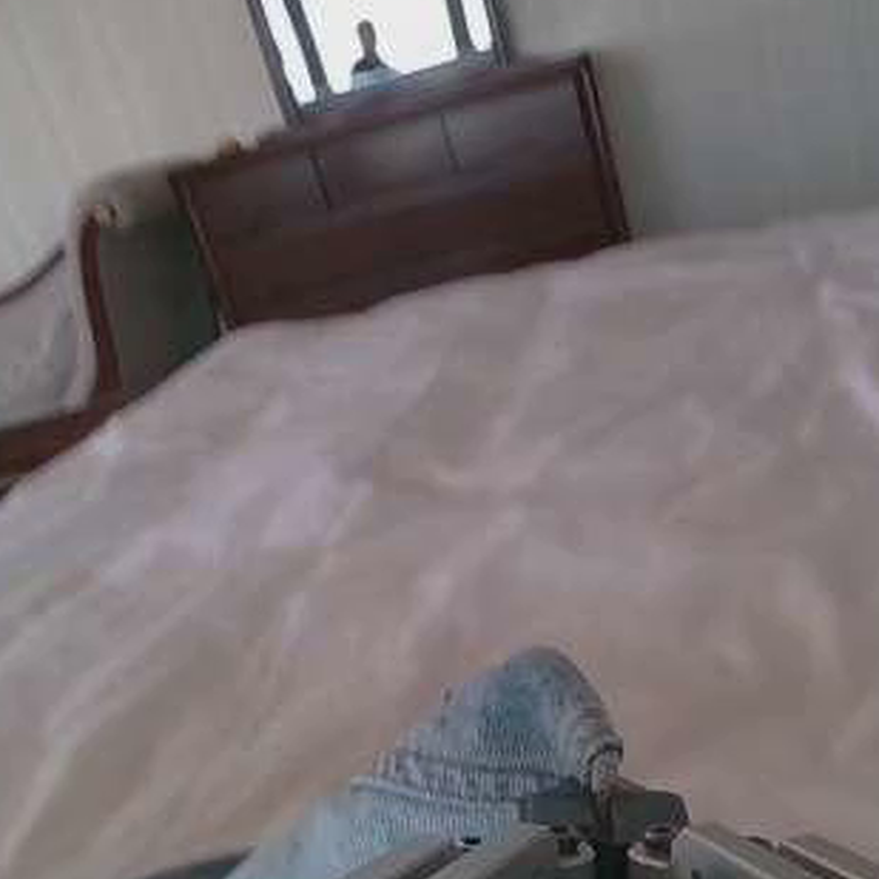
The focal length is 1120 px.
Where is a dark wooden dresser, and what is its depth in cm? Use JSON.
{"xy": [482, 174], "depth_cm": 282.5}
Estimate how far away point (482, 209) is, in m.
2.860
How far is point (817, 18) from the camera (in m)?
3.033
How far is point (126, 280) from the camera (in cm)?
287.5
